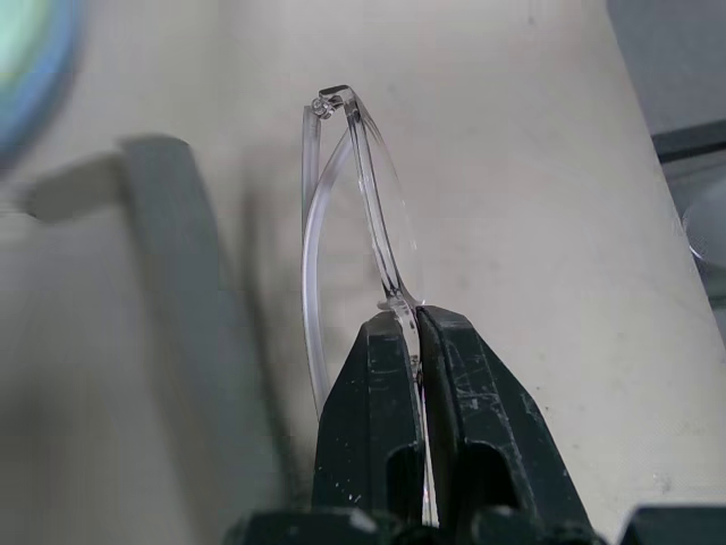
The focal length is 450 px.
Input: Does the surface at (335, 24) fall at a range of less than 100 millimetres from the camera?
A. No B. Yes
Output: A.
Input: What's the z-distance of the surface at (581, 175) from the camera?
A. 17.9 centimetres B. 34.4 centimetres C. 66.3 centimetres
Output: A.
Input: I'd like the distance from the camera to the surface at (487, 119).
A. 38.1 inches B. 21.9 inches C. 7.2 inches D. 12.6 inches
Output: C.
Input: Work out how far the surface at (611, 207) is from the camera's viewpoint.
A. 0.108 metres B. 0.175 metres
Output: B.
